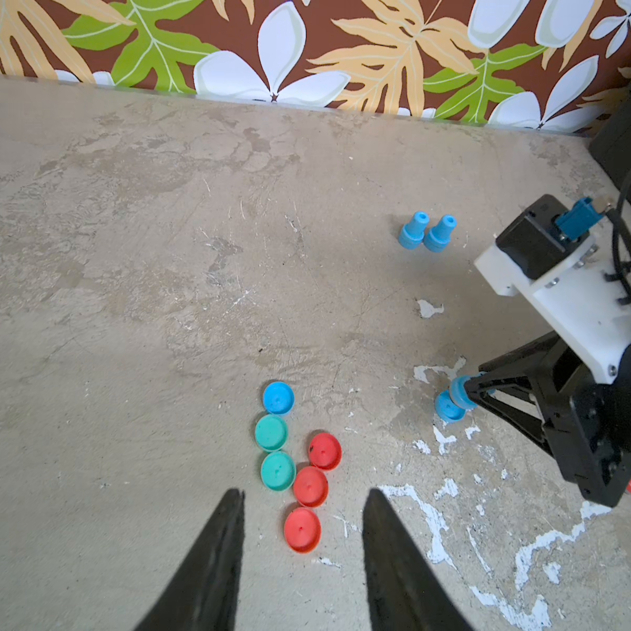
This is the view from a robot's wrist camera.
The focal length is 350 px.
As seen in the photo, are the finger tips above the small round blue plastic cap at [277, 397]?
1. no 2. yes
1.
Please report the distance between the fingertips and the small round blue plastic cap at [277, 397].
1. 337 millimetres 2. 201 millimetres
2.
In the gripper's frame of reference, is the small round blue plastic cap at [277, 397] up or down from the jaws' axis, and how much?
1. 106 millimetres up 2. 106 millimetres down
2.
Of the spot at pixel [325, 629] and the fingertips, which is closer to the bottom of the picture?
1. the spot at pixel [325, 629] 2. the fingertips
1.
